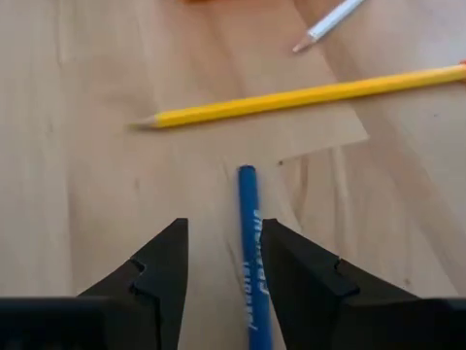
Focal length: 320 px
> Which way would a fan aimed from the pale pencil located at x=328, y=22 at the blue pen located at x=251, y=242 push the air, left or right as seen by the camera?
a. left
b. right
a
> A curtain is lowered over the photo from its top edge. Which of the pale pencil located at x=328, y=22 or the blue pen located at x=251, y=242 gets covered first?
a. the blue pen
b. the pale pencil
b
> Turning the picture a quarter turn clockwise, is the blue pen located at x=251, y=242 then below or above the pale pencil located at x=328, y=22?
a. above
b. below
a
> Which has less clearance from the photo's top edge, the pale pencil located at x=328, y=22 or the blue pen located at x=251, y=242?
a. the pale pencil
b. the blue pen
a
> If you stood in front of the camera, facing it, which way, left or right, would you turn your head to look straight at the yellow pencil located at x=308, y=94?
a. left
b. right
a
